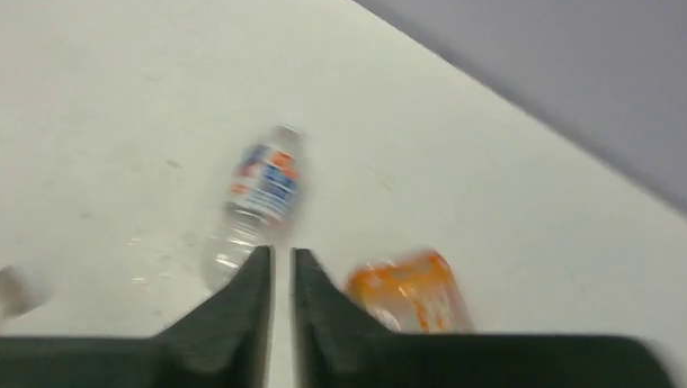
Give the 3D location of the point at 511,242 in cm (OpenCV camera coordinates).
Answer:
(19.1, 5.6, 58.3)

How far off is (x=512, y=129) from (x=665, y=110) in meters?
0.157

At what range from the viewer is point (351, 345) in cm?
7.4

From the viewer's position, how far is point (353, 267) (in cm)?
53.5

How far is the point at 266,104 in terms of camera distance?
0.602m

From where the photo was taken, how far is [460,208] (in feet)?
1.933

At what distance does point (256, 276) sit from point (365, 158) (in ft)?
1.607

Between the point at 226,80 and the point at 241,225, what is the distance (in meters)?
0.214

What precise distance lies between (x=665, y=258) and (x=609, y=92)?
0.205 m

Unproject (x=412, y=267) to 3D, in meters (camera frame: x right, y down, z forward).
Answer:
(0.064, 0.069, 0.470)

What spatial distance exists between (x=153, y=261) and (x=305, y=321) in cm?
45.4

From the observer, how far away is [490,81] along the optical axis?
0.674 meters

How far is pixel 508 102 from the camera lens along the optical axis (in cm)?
67.0

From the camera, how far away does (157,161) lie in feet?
1.785

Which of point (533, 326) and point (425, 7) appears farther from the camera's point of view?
point (425, 7)

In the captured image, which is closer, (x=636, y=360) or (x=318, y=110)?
(x=636, y=360)

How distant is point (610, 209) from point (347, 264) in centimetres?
33.7

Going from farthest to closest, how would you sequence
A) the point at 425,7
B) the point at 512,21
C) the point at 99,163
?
the point at 425,7 > the point at 512,21 > the point at 99,163

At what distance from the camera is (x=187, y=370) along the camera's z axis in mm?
42

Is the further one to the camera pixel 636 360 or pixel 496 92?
pixel 496 92

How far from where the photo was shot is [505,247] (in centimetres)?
57.9

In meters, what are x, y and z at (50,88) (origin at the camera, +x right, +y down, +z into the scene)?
(-0.357, -0.129, 0.557)

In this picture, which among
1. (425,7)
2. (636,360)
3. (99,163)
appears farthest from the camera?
(425,7)
